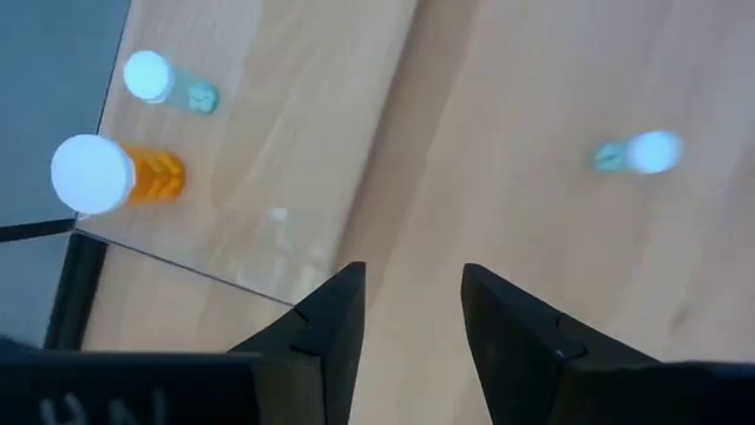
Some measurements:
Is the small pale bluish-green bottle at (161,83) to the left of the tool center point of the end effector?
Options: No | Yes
Yes
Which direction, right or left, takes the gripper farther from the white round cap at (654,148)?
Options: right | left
left
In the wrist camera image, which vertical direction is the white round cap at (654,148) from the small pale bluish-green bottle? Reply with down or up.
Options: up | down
down
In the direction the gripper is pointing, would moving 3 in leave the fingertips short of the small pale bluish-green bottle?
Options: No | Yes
Yes
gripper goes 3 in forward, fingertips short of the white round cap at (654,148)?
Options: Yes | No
Yes
